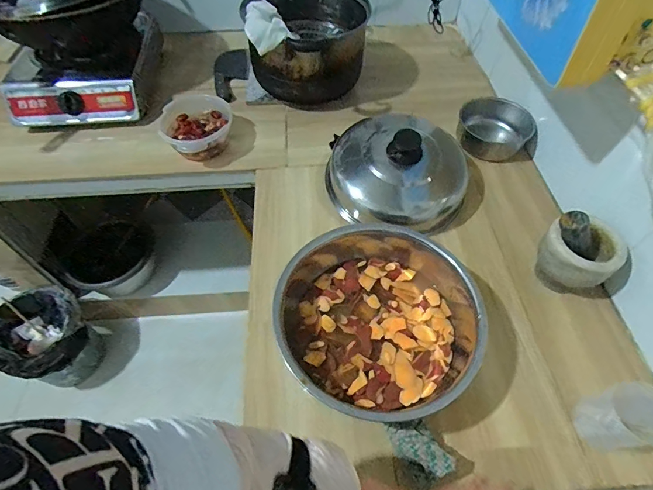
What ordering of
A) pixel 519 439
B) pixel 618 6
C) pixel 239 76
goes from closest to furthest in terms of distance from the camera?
pixel 618 6, pixel 519 439, pixel 239 76

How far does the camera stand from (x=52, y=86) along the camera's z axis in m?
0.810

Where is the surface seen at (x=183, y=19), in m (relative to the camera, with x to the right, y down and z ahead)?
(-0.398, -0.630, 1.071)

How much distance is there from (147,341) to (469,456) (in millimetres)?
1100

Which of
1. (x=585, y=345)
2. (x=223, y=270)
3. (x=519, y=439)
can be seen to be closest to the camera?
(x=519, y=439)

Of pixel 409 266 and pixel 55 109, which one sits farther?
pixel 55 109

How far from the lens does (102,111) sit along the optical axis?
837 mm

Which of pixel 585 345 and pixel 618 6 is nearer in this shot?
pixel 618 6

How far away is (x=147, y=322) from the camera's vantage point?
1.295 meters

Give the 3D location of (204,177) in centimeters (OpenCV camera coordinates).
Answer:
(-25.6, -14.2, 81.4)

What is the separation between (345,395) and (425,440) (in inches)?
4.42

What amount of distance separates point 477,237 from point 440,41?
0.648 metres

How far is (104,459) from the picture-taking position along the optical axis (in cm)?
19.2

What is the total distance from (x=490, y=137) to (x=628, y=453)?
617 millimetres

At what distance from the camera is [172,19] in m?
1.027

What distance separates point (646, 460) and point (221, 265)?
45.79 inches

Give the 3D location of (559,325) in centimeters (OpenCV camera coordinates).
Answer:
(37.1, 12.9, 62.3)

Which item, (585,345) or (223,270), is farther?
(223,270)

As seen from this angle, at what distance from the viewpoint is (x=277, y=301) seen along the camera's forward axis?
0.531m

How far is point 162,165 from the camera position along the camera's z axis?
82.2cm

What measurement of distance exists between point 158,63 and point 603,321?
1.080 meters

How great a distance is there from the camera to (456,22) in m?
1.118

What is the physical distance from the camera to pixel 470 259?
26.54 inches
